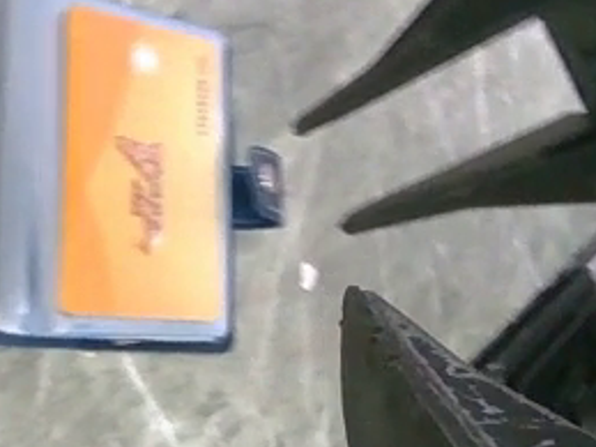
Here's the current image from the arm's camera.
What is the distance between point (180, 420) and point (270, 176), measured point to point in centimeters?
about 8.2 cm
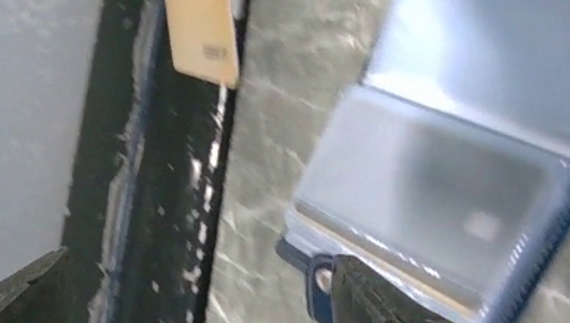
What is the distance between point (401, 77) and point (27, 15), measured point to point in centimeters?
about 32.6 cm
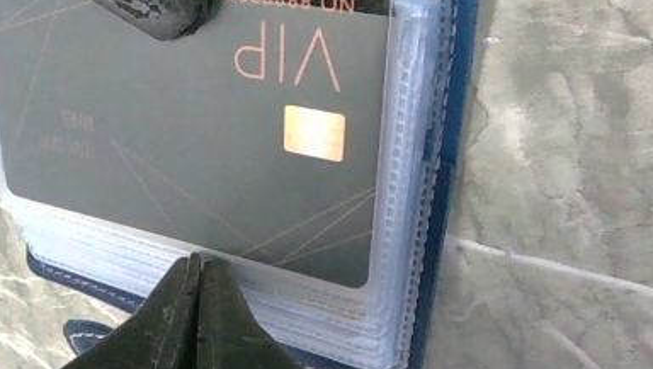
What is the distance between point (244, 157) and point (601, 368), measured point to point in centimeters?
about 7.4 cm
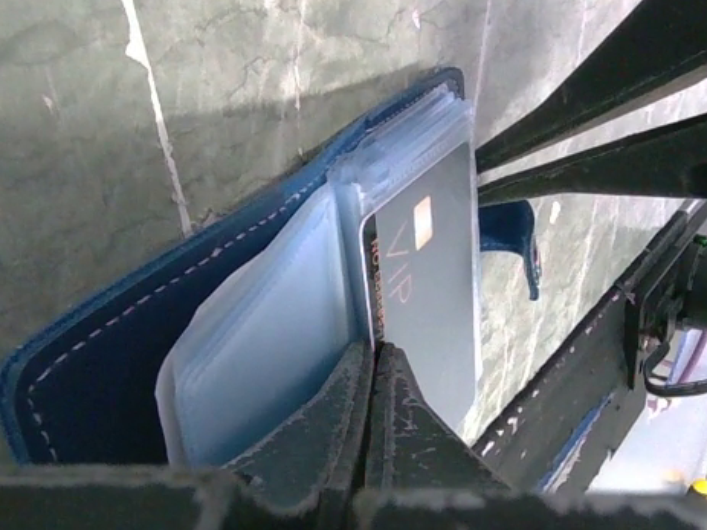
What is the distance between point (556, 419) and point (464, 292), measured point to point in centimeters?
about 18.1 cm
